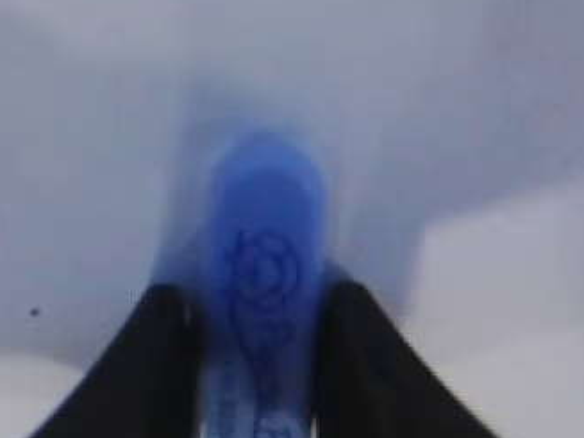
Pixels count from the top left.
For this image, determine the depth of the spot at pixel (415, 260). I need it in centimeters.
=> 11.7
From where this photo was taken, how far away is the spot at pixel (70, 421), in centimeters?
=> 8.5
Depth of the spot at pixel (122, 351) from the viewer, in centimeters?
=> 9.8
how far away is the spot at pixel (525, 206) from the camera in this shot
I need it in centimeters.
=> 11.3
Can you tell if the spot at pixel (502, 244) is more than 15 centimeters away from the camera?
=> no
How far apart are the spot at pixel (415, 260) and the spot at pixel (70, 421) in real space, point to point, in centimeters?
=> 5.1
